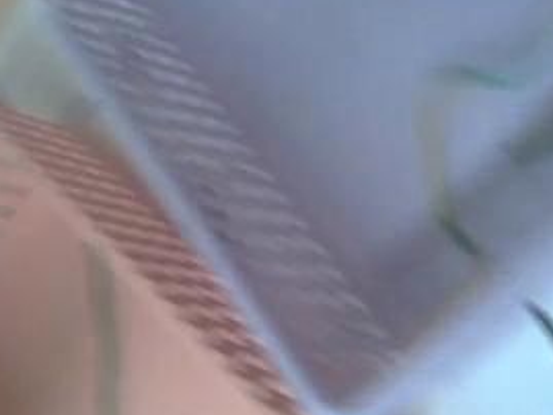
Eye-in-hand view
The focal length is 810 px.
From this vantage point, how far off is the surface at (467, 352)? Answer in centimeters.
30.4 cm
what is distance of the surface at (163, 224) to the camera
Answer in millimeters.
380 mm
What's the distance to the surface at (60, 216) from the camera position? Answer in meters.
0.454 m
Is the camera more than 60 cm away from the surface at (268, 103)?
No
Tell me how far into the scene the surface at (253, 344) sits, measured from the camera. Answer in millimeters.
304 mm
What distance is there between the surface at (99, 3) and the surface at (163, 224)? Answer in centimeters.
10.6 cm
